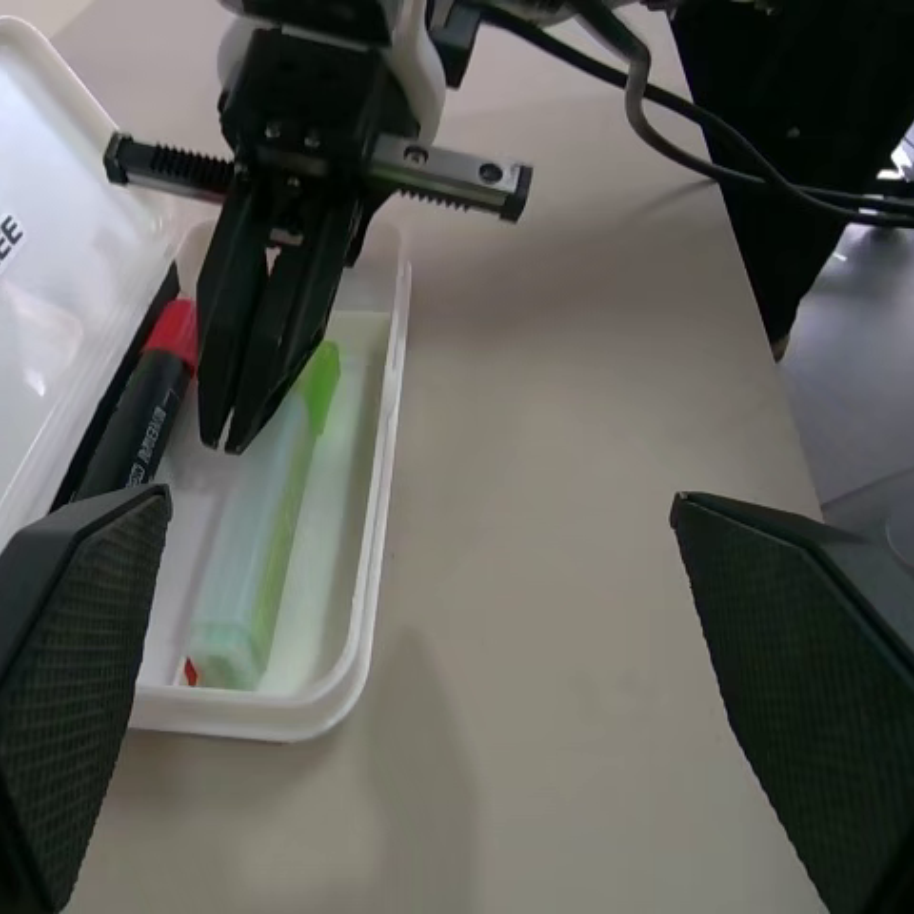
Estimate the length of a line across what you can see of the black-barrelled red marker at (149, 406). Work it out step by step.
Physical span: about 1.8 cm
Edge pixels: (122, 394), (174, 418)
Span in the image = sqrt((174 - 122)^2 + (418 - 394)^2) = 57 px
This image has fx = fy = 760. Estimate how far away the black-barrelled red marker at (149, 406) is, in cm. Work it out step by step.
Distance from the camera = focal length * physical span / span in the image = 760 * 1.8 / 57 = 24.0 cm
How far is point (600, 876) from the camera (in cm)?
15.1
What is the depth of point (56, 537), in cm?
7.6
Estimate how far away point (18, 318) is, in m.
0.233
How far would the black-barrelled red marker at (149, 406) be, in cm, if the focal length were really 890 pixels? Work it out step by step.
Distance from the camera = focal length * physical span / span in the image = 890 * 1.8 / 57 = 28.1 cm
